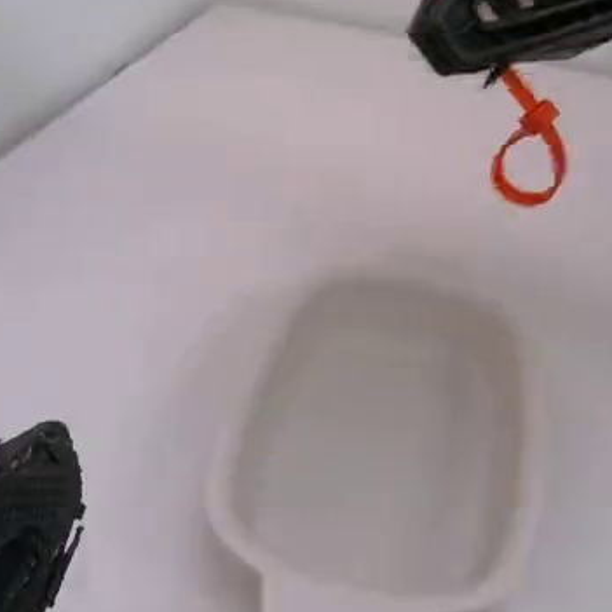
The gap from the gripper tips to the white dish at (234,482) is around 234 millimeters.
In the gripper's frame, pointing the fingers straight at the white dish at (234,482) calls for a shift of 77 millimeters to the left and 167 millimeters down.
